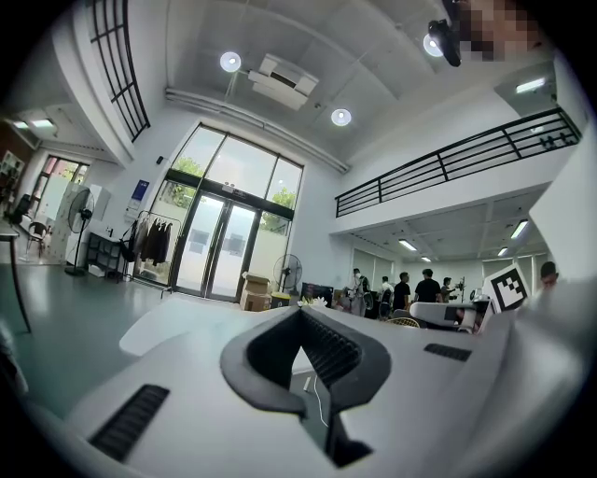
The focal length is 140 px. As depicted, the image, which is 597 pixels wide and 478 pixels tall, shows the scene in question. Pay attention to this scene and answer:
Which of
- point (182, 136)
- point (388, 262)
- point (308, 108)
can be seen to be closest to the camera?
point (182, 136)

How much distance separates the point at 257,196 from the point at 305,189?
1.364m

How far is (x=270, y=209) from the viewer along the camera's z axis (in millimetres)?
3615

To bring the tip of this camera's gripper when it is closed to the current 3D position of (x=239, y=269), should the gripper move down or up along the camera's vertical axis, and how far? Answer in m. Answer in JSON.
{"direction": "down", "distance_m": 0.665}

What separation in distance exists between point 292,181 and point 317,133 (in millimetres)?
2071

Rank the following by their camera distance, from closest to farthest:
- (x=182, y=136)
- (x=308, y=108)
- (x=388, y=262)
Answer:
(x=182, y=136)
(x=308, y=108)
(x=388, y=262)

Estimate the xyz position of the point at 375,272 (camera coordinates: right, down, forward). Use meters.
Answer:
(3.014, 1.330, 5.098)

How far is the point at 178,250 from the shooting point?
248.8 cm

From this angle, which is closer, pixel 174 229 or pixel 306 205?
pixel 174 229

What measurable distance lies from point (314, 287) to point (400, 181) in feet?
9.951

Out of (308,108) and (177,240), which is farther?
(308,108)

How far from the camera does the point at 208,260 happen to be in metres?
2.796

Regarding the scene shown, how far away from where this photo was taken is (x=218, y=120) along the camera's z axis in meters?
2.868

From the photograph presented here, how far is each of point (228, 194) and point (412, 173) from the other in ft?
14.013

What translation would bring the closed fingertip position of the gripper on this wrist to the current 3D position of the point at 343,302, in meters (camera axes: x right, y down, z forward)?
(1.183, 1.666, 3.367)

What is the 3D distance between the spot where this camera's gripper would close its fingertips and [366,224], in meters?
3.366

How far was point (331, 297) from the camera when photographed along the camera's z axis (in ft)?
9.852

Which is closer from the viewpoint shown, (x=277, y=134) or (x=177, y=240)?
(x=177, y=240)

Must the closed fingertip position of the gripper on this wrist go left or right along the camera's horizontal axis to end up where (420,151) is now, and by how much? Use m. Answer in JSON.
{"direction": "right", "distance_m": 2.688}

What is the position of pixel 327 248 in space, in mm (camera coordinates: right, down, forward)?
(835, 299, 4021)

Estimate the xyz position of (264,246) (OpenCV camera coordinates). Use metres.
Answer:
(-0.861, 0.212, 3.461)

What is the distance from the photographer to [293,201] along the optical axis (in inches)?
158.99

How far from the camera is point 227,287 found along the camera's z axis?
2.913 meters

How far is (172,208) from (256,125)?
305.9 cm

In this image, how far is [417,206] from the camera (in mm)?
2133

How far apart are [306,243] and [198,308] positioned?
3159 millimetres

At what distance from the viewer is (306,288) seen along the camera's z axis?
3081mm
